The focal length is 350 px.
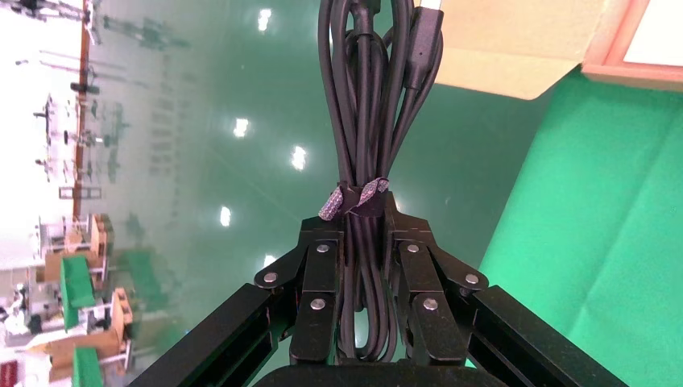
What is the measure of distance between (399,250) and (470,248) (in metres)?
0.35

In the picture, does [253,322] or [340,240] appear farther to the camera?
[340,240]

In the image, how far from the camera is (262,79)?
77.1 centimetres

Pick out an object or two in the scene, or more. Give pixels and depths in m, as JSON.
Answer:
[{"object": "bundled black coil", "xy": [371, 97], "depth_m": 0.137}]

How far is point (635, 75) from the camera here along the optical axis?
30.9 centimetres

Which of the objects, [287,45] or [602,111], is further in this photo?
[287,45]

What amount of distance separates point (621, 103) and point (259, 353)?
1.306ft

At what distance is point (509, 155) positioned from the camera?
1.330 feet

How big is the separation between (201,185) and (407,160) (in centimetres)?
72.1

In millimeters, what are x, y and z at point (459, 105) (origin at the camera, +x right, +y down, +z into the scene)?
(149, -118, 445)

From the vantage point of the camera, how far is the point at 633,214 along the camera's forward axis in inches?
13.04

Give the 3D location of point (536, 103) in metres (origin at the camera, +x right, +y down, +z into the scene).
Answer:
(0.213, -0.104, 0.383)

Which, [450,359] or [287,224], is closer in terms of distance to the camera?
[450,359]

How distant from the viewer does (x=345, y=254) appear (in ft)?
0.50

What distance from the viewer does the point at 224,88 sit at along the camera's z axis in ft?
2.95

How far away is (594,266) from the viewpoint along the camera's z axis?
1.162 ft

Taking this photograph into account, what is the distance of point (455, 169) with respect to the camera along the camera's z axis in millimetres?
454

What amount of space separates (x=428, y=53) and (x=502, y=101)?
0.32 m
